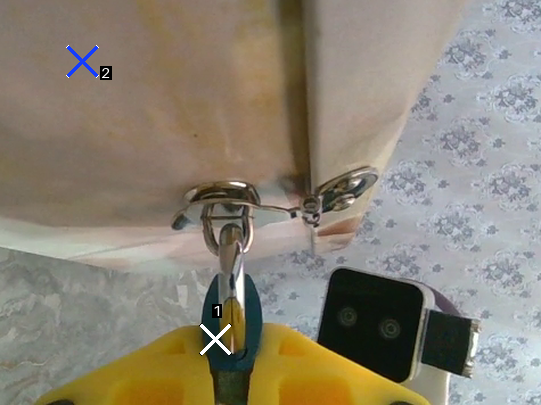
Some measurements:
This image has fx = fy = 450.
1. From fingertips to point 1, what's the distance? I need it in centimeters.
1.4 centimetres
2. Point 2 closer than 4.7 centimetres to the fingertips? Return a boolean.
False
